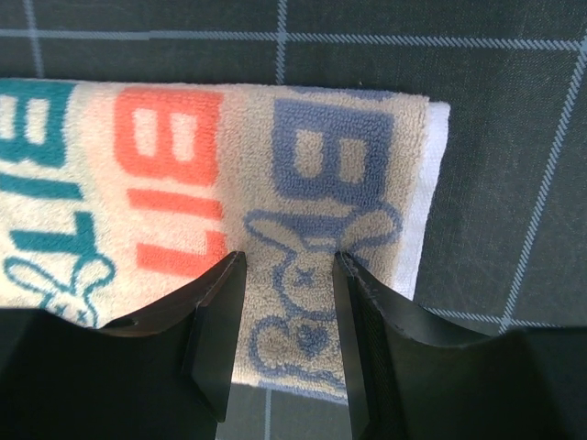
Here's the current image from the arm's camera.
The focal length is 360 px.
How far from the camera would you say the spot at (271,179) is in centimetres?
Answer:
12.8cm
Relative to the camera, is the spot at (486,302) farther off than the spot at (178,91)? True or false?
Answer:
true
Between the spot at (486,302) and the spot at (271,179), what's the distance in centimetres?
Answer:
10.7cm
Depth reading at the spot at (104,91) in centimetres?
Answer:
13.3cm
